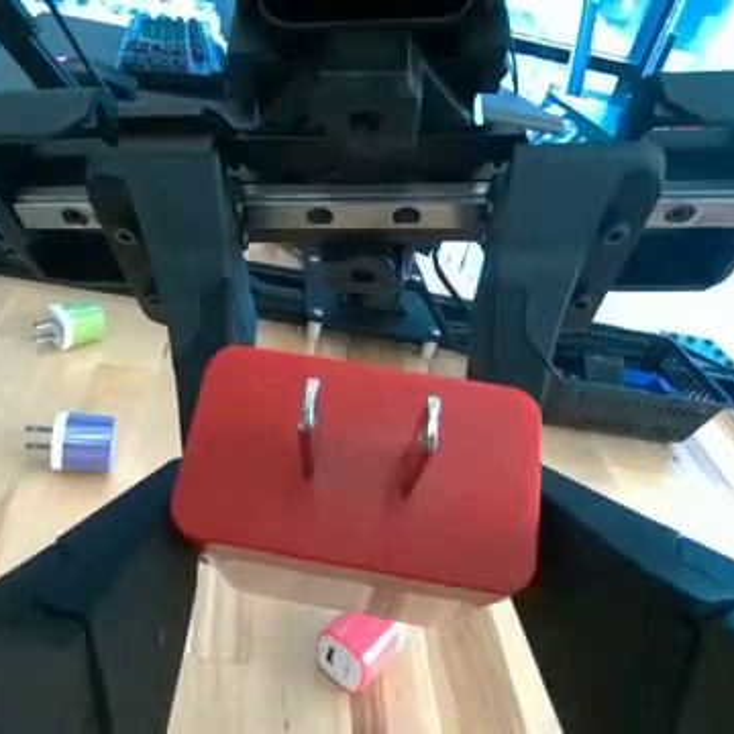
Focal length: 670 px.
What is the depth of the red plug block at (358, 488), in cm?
8.4
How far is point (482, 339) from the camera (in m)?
0.135
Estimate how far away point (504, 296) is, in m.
0.130
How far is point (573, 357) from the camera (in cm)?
59.5
